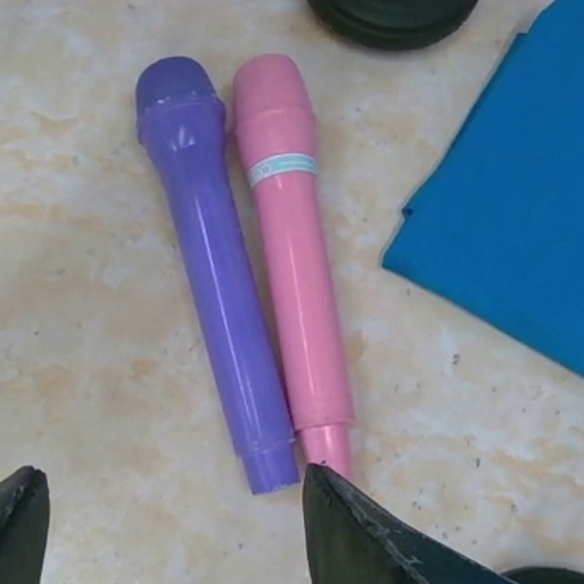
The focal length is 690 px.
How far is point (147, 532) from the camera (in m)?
0.347
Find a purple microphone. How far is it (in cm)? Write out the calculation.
Pixel: (181, 109)
Opposite edges: (168, 57), (260, 492)
Size in pixels = √((260 − 168)² + (492 − 57)²) = 445 px
Actual size ≈ 23.1 cm
Distance from the camera = focal length × actual size / size in pixels = 690 × 23.1 / 445 = 35.8 cm
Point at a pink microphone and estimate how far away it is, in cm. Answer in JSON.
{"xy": [274, 116], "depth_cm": 35.4}
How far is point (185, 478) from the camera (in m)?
0.353
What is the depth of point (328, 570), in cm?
12.5
